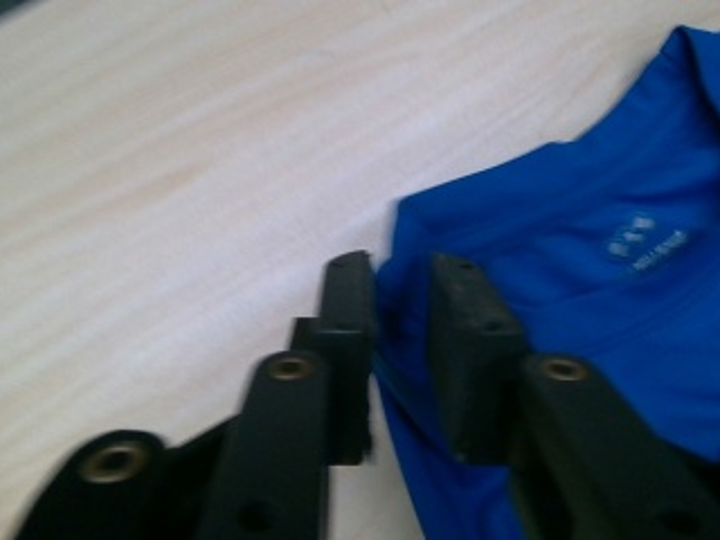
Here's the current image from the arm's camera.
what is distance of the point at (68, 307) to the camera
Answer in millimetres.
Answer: 172 mm
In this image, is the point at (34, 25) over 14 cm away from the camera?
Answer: yes
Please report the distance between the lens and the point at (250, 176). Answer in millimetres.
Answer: 176 mm
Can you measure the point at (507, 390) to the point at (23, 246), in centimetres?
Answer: 18.3 cm
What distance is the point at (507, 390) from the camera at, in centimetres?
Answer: 7.8 cm
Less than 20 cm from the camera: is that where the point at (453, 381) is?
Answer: yes
